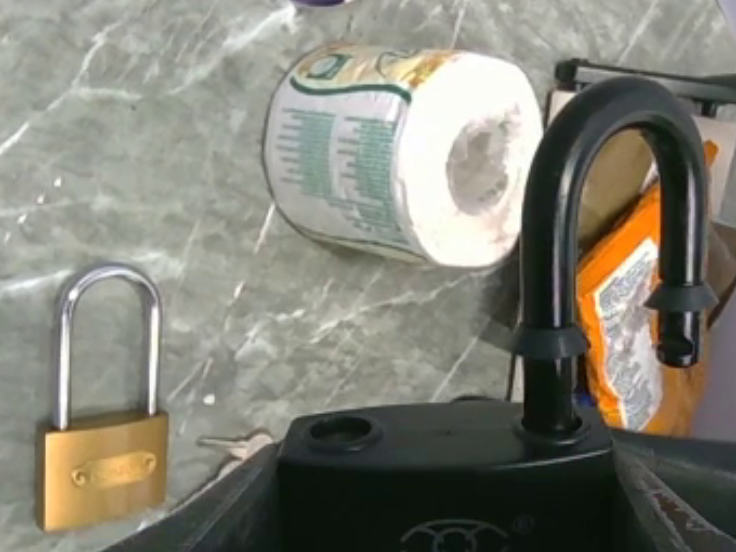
1. Depth check: which is nearer the camera, pixel [644, 421] or pixel [44, 124]?
Options: pixel [44, 124] | pixel [644, 421]
pixel [44, 124]
2. As seen in the photo, which lies farther from the camera: pixel [340, 280] or pixel [68, 505]?
Options: pixel [68, 505] | pixel [340, 280]
pixel [340, 280]
3. how far away is pixel [85, 42] from the camera in this shot
Options: 15.3cm | 55.4cm | 36.1cm | 23.5cm
36.1cm
